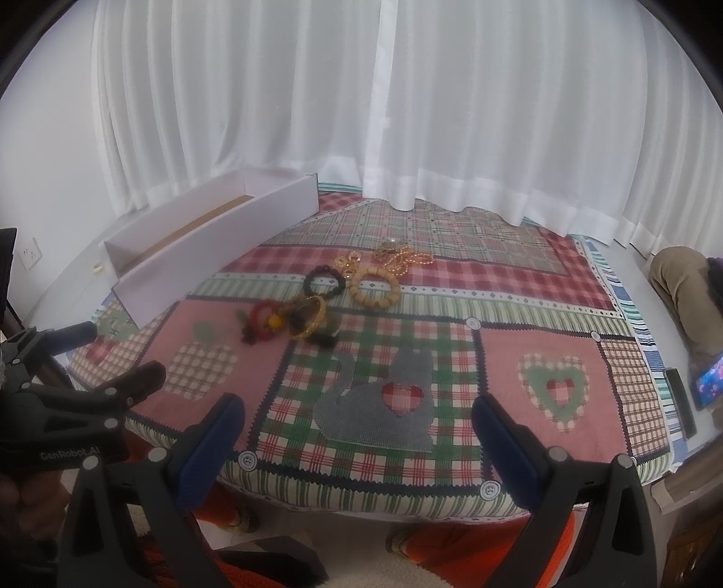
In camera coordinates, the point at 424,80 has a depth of 0.441 m.
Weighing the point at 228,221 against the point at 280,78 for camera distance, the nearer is the point at 228,221.
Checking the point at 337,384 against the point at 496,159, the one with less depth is the point at 337,384.
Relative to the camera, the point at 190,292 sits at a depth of 0.445 m.
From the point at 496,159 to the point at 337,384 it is 0.649 m.
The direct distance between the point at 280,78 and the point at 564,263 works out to 0.860 m.
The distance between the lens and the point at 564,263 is 0.501 m.
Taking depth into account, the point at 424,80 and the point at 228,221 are 0.516 m apart.
